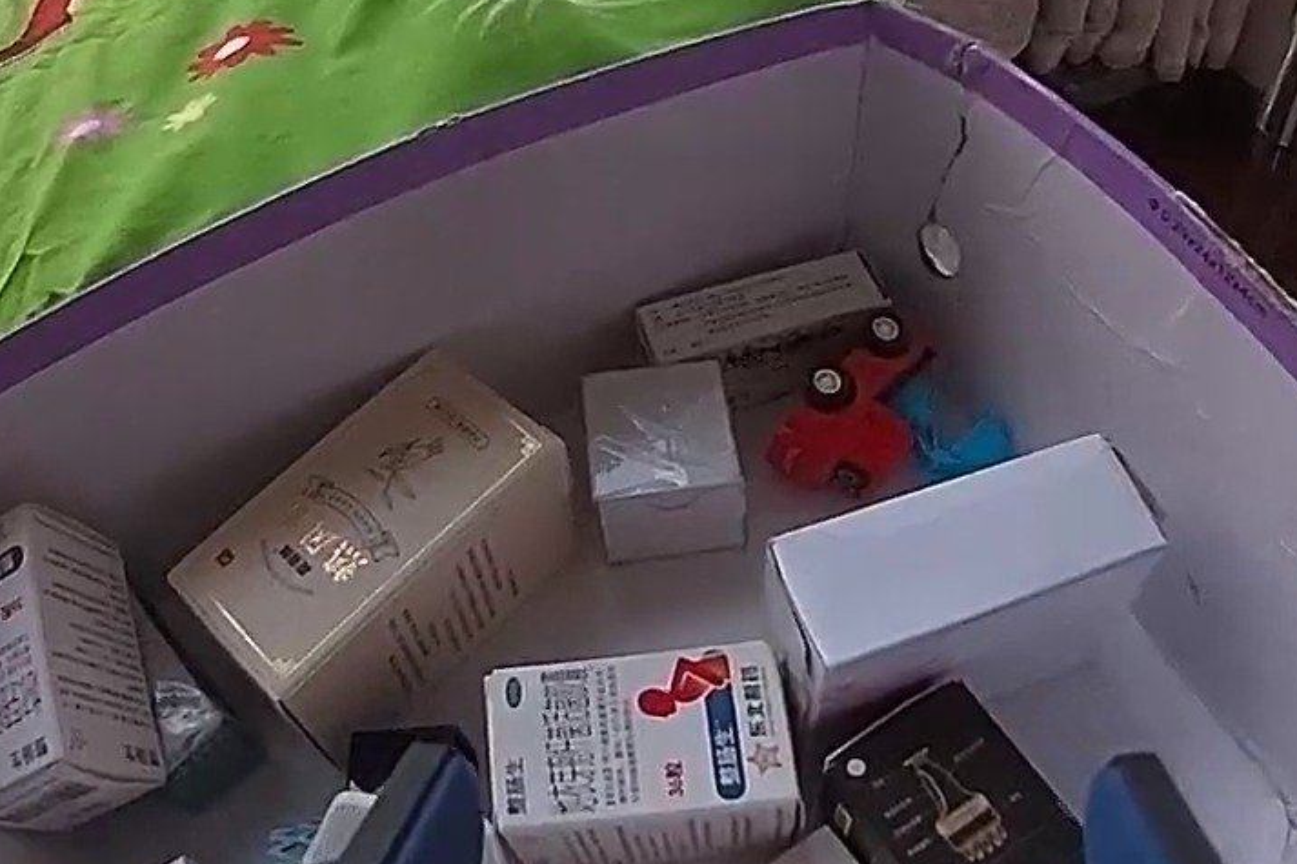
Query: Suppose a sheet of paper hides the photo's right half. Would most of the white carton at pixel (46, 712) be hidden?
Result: no
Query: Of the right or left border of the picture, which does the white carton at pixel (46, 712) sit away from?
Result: right
